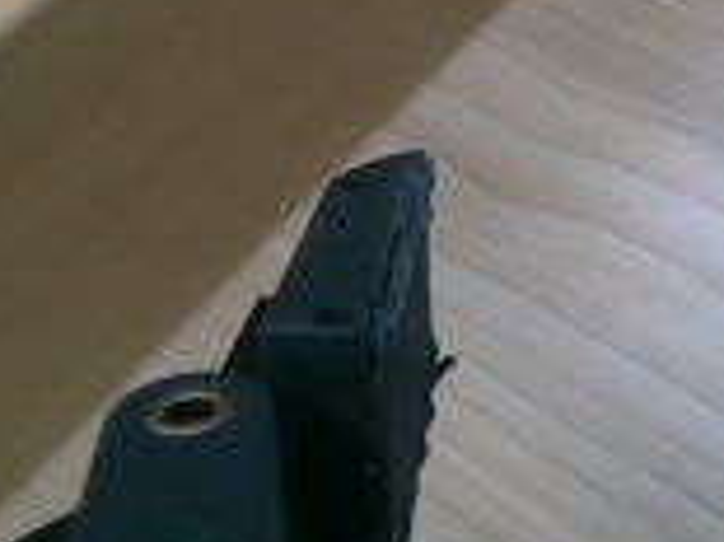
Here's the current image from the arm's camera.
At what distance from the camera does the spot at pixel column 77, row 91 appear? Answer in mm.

The spot at pixel column 77, row 91 sits about 147 millimeters away.

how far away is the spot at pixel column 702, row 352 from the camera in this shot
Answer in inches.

Estimated at 6.5 inches.

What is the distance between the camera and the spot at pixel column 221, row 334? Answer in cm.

Maybe 19.1 centimeters.

